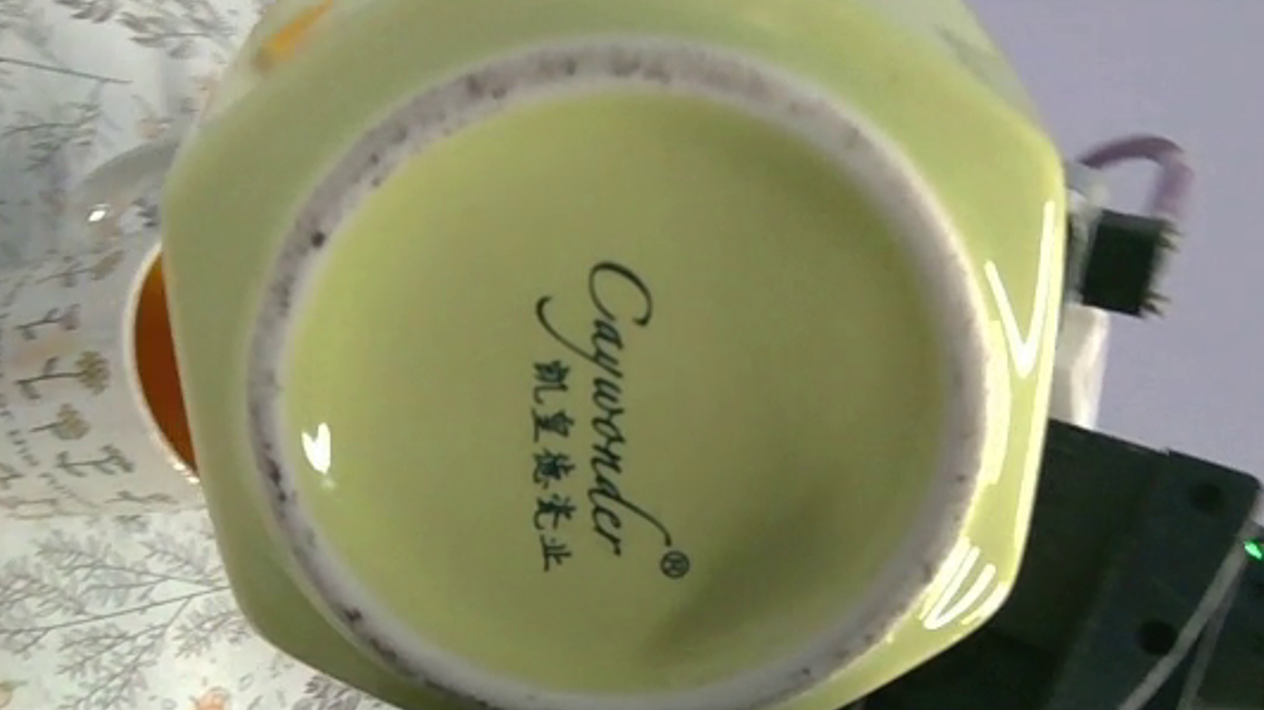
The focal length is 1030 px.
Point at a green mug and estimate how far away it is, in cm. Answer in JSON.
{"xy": [616, 205], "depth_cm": 7.5}
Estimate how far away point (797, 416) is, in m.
0.08
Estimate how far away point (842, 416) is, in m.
0.08
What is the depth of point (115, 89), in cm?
40.8
